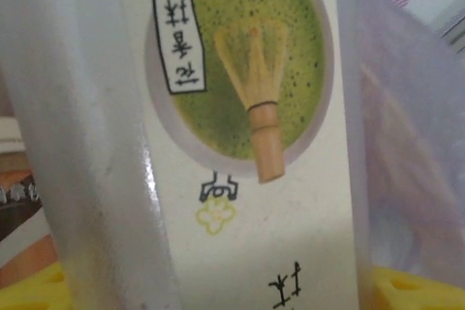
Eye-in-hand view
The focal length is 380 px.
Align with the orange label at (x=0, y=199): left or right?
left

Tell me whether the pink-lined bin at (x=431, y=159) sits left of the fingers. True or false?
false

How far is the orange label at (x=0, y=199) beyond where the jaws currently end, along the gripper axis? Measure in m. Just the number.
0.049

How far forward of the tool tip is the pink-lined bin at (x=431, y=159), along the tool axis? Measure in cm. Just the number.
9.4

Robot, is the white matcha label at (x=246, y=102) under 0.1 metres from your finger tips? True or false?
true

